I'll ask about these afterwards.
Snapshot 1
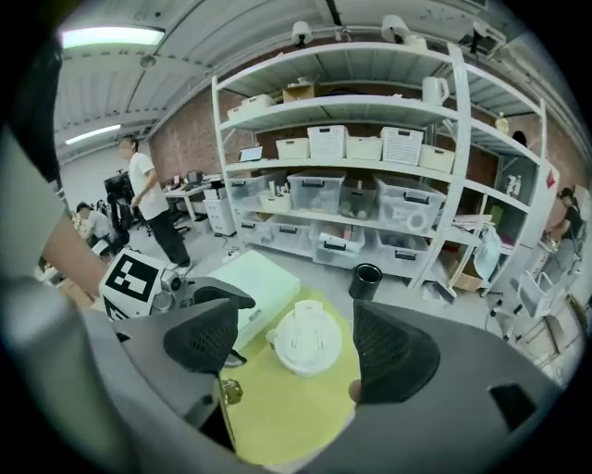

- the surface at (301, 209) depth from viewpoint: 1.19 m
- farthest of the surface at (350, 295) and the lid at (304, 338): The surface at (350, 295)
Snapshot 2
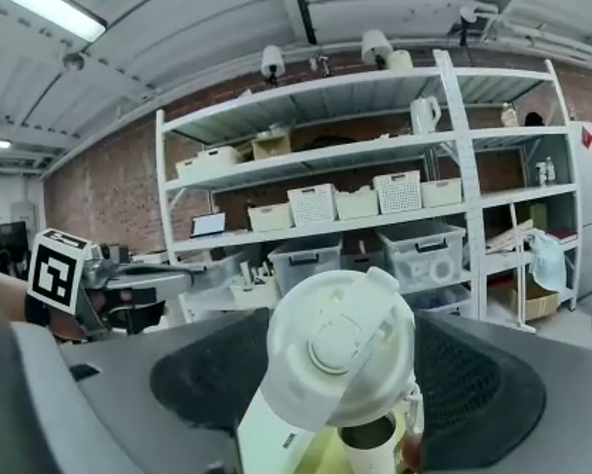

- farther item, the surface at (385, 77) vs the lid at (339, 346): The surface at (385, 77)
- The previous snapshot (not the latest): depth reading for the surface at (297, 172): 1.62 m
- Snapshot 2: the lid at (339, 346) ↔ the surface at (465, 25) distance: 2.11 m
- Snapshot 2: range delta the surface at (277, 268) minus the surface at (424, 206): 0.25 m
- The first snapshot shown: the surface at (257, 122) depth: 1.10 m
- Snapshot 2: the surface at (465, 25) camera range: 0.80 m
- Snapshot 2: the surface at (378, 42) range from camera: 0.95 m
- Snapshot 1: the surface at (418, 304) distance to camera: 0.95 m
